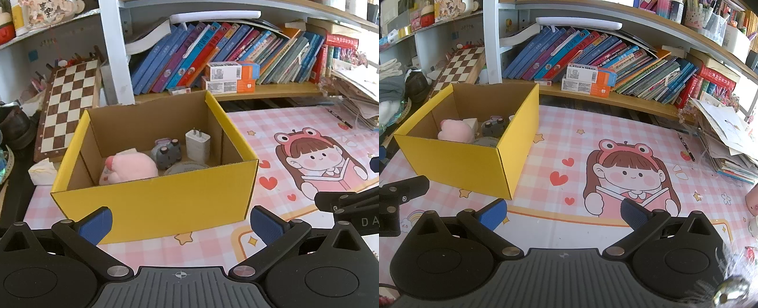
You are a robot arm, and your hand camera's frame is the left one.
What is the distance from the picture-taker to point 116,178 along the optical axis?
0.290 m

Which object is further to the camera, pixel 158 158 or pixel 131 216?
pixel 158 158

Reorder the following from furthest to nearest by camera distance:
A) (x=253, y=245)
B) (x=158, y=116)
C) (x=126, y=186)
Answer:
(x=158, y=116)
(x=253, y=245)
(x=126, y=186)

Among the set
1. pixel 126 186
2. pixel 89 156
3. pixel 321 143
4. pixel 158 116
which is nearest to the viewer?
pixel 126 186

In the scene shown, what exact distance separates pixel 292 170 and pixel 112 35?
1.509 ft

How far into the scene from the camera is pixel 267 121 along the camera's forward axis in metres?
0.520

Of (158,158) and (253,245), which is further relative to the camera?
(158,158)

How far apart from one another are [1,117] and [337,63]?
1.018 m

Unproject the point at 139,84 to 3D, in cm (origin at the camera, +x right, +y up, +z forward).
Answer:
(-13.5, 19.1, 56.0)

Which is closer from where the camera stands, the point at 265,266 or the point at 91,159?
the point at 265,266

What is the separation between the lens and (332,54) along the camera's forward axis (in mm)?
642

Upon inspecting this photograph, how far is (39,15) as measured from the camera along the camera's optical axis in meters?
0.317

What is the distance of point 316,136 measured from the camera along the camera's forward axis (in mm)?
461

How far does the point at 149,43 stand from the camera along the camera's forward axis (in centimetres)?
45.9

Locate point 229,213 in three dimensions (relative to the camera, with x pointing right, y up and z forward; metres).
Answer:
(0.054, -0.080, 0.279)

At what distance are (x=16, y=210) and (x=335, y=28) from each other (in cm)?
100.6

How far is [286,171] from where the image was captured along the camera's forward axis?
1.232 ft

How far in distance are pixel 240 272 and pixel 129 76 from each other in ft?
1.576

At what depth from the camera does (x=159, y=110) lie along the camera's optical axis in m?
0.390

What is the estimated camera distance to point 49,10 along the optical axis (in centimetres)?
31.6

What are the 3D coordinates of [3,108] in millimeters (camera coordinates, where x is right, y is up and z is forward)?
(-438, 110, 358)

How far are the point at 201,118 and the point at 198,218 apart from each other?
0.211 metres

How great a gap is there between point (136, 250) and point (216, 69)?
0.447 m
